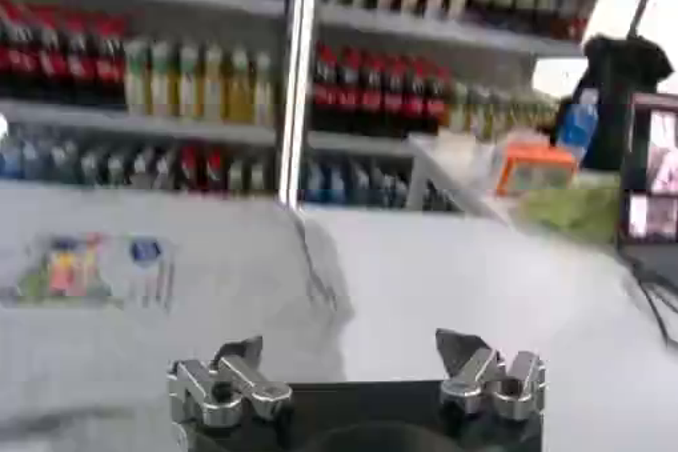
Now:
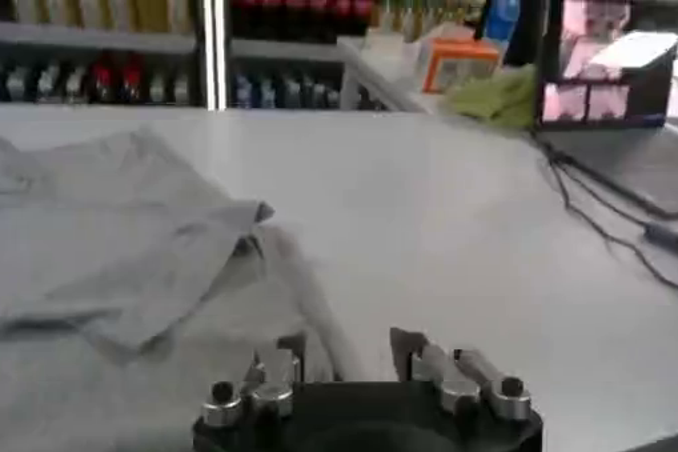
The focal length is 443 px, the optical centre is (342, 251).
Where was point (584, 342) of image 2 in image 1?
out of view
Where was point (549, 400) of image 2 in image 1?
out of view
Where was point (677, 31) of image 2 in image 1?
out of view
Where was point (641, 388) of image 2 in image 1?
out of view
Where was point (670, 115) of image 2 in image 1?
out of view
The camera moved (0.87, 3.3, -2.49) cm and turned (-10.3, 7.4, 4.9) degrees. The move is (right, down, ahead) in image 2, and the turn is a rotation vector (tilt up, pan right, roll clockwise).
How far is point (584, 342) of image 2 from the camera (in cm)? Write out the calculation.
Same point in image 1: out of view, so can't triangulate
Depth by eye ≈ 35.3 cm
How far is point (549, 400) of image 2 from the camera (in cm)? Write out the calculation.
Same point in image 1: out of view, so can't triangulate
Depth by eye ≈ 30.1 cm
